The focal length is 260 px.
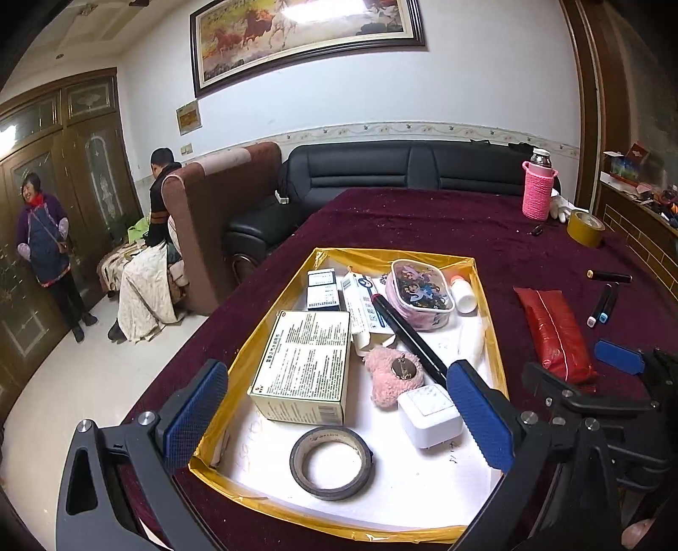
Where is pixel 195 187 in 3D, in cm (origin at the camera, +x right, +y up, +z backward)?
(-69.7, 47.8, -106.9)

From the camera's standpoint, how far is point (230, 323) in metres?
0.31

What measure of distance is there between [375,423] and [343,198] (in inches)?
24.84

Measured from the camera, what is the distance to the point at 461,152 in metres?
1.30

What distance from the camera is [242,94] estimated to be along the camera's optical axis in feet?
5.05

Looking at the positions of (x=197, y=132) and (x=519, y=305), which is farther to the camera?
(x=197, y=132)

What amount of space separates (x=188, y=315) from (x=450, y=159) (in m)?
1.93

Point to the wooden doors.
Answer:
[6, 135]

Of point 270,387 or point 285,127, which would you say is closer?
point 270,387

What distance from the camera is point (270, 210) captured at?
145.3cm

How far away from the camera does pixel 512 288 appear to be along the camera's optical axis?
315mm

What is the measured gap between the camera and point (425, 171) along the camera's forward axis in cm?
137.1

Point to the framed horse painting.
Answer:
(307, 36)

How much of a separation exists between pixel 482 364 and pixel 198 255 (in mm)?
1365

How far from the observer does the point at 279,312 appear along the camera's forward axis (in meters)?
0.27

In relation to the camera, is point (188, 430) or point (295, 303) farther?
point (295, 303)

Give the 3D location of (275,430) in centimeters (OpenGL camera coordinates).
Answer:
(-5.2, -12.1, -18.9)

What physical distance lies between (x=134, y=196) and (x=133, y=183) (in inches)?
6.20

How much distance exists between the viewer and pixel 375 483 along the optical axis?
0.14 metres
